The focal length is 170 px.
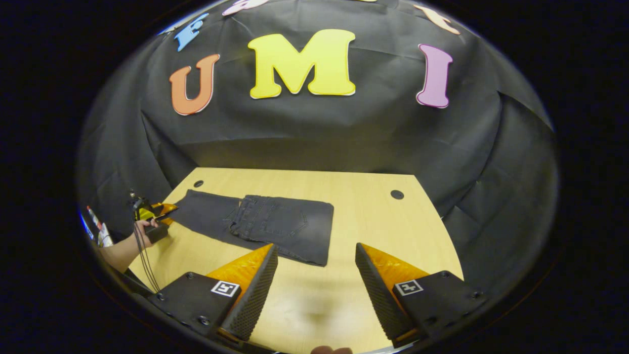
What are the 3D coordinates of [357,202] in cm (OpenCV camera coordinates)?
(5.9, 4.0, 21.3)

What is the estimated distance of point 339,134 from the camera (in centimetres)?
22.5

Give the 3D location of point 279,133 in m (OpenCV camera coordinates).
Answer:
(-0.054, -0.074, 0.233)

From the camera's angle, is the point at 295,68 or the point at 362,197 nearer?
the point at 295,68

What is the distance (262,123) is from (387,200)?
223 mm

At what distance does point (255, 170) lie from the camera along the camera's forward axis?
0.294m

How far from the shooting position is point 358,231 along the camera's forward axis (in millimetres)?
178

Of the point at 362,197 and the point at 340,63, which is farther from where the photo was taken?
the point at 362,197

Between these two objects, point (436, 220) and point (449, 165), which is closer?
point (436, 220)

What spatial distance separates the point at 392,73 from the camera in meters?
0.154

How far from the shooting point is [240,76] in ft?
0.573

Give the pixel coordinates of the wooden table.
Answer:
(345,278)

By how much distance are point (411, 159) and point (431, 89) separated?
0.457 ft

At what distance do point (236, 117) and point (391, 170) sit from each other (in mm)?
275

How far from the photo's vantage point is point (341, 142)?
0.767 ft

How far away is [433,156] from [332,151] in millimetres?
181

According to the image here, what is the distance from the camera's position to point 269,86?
0.184 m

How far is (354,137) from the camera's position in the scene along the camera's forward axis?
226 millimetres
